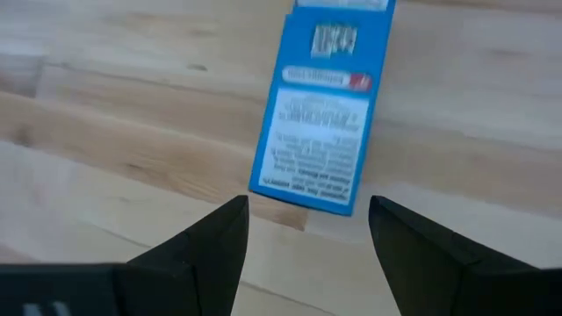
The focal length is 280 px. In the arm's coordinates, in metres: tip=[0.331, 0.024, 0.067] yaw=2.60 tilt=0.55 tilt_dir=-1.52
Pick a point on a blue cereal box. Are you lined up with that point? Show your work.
Blue cereal box: pixel (311, 150)
Spot straight below the gripper: (311, 208)
Gap right in the image ≈ 0.000 m
Gap up in the image ≈ 0.022 m
Image right, in the arm's axes = (cos(yaw), sin(yaw)) = (cos(2.60), sin(2.60)) = (-0.857, 0.516)
Image up, in the arm's axes = (-sin(yaw), cos(yaw)) = (-0.516, -0.857)
Move = gap right * image right + gap up * image up = 0.000 * (-0.857, 0.516) + 0.022 * (-0.516, -0.857) = (-0.011, -0.019) m
Goal = tip + move = (0.331, 0.024) + (-0.011, -0.019) = (0.320, 0.005) m
Length of the move = sqrt((-0.011)^2 + (-0.019)^2) = 0.022 m
Lined up (within 0.02 m)? 0.022 >= 0.02, so no
